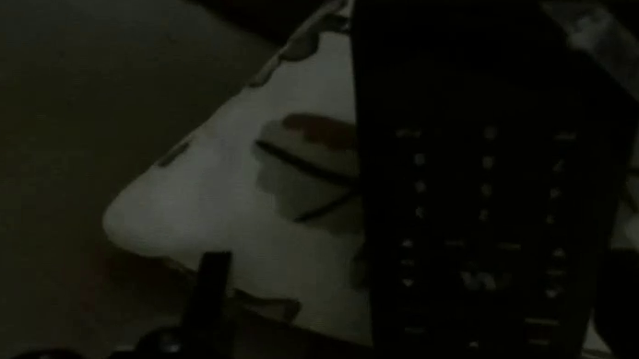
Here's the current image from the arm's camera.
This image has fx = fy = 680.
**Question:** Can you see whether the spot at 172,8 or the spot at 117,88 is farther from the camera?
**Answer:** the spot at 172,8

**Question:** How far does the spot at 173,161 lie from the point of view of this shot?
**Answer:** 199 millimeters

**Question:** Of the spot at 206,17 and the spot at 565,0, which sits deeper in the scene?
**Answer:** the spot at 206,17

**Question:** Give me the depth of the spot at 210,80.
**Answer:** 306 millimeters

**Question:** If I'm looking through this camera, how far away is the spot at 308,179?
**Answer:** 183 millimeters

